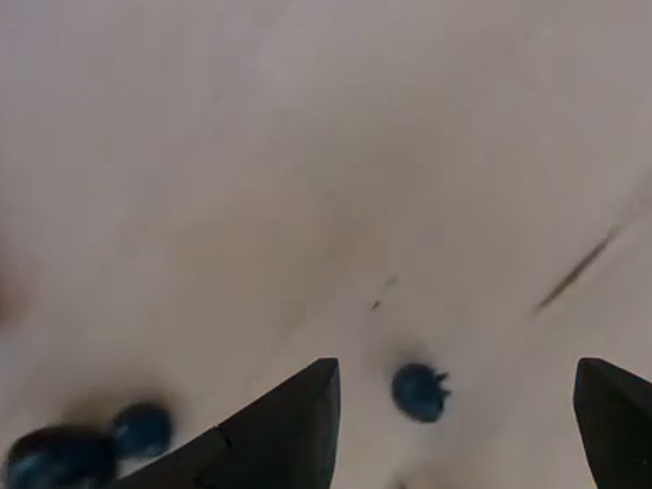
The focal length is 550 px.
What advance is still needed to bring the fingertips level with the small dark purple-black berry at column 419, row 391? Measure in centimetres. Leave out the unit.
4.7

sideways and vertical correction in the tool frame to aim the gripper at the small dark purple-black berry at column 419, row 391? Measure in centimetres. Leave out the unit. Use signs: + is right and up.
(-0.2, -3.0)

